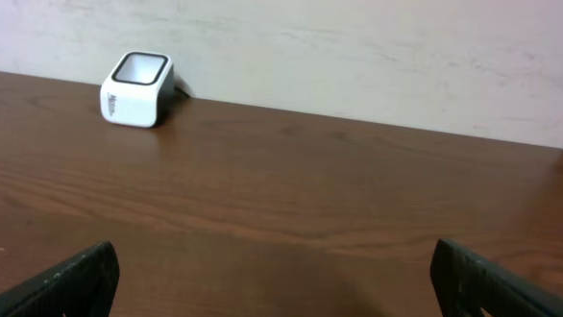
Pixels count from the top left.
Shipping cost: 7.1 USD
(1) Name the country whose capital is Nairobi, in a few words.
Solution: Kenya
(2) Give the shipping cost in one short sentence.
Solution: The shipping cost is 7.1 USD.
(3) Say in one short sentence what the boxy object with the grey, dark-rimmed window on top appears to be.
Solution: It appears to be a small white electronic device, possibly a desktop scanner.
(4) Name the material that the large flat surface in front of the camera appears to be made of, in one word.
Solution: Wood
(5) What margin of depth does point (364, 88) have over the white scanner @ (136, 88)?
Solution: I'd say 12.5cm.
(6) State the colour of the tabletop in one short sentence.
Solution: The tabletop is brown.
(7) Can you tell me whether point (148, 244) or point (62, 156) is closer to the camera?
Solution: Point (148, 244).
